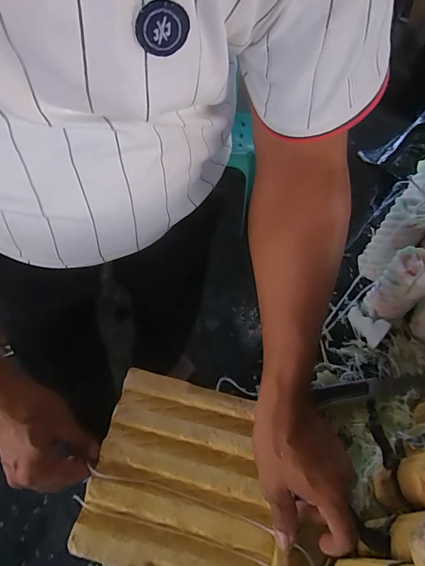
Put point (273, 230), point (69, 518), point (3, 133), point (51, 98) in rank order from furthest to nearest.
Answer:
1. point (69, 518)
2. point (273, 230)
3. point (3, 133)
4. point (51, 98)

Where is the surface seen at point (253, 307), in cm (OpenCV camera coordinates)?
(15.1, 8.5, 143.9)

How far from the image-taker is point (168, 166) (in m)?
0.295

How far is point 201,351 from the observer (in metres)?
1.343

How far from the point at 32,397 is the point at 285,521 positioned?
0.907 ft

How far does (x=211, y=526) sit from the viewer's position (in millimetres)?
406

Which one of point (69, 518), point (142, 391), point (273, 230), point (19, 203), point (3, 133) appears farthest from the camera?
point (69, 518)

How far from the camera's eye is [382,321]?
0.539m

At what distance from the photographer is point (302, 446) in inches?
14.26

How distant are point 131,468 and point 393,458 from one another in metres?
0.275

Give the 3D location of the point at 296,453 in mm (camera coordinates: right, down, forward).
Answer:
(74, 151, 359)

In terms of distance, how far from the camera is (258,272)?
0.393 m

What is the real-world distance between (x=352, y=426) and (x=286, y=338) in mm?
195

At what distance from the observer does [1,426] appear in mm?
380

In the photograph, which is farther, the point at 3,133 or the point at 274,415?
the point at 274,415

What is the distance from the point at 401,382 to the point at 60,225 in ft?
1.561

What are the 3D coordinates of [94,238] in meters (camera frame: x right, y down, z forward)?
(-0.104, -0.040, 0.315)

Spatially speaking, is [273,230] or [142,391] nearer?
[273,230]

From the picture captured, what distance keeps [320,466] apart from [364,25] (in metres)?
0.350

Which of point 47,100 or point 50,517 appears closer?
point 47,100

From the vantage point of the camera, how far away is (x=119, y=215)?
0.982 ft

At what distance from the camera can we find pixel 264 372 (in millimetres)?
393

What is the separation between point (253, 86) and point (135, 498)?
0.414 meters
